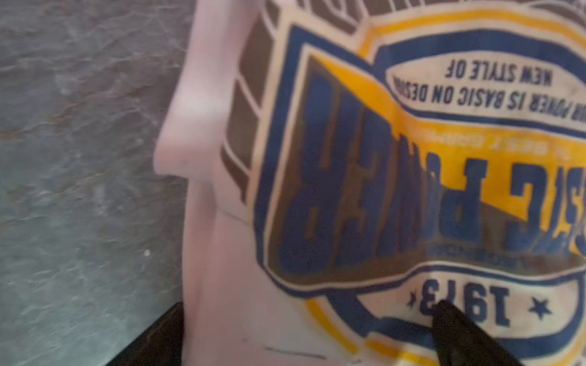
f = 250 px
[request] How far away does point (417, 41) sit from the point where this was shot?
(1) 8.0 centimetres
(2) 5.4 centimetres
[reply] (1)
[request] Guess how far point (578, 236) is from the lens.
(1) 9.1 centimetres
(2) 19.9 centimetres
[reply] (1)
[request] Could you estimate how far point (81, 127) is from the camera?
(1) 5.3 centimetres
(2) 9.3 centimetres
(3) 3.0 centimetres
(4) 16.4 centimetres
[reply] (2)
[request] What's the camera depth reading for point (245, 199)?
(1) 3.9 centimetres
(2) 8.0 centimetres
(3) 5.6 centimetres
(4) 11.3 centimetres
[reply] (2)
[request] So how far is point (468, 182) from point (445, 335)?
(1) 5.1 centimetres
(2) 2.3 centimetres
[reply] (1)
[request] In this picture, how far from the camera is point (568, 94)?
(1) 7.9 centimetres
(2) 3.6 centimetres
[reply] (1)
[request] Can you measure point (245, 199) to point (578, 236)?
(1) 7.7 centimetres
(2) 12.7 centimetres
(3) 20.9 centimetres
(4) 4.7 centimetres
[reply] (2)
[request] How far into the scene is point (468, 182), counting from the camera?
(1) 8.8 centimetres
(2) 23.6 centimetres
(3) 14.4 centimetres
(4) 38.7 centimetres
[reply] (1)
